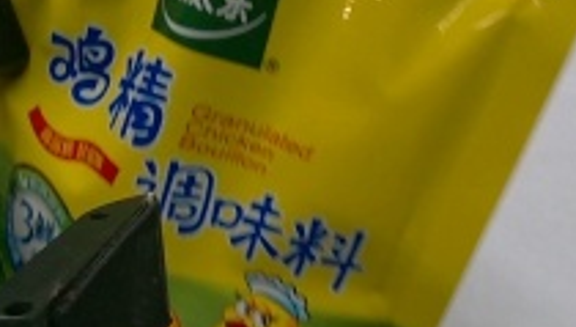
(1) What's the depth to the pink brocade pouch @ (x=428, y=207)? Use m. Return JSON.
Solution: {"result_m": null}
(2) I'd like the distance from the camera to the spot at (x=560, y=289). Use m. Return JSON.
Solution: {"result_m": 0.260}
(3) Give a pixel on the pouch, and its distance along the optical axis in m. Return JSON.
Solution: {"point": [267, 152], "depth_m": 0.145}
